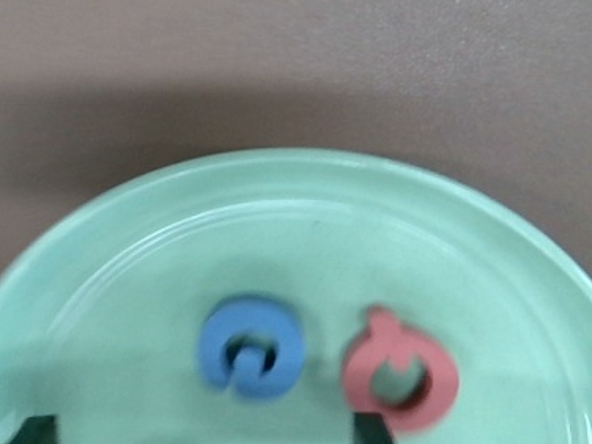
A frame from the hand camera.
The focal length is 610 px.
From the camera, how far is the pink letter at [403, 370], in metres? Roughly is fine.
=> 0.18 m.
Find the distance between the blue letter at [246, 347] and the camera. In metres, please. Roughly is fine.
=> 0.18 m.
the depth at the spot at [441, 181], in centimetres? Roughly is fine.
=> 15 cm.
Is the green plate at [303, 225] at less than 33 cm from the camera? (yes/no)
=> Yes.
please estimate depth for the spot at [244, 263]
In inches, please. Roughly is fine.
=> 7 in.
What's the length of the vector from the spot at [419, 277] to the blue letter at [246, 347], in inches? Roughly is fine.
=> 2 in.
